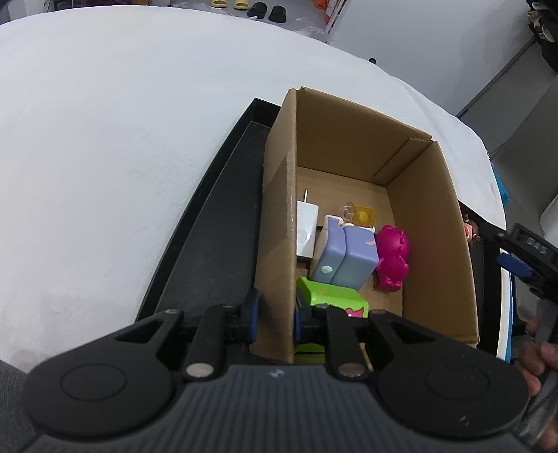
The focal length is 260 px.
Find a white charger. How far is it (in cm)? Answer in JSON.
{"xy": [307, 226], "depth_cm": 21.9}
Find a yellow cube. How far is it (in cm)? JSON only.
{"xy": [364, 217], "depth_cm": 23.7}
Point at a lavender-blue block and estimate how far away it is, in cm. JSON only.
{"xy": [349, 254], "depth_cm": 19.2}
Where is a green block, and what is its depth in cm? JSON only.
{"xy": [331, 292], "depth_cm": 18.7}
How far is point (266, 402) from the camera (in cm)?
4.9
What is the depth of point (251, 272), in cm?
22.1
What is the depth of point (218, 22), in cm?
37.9
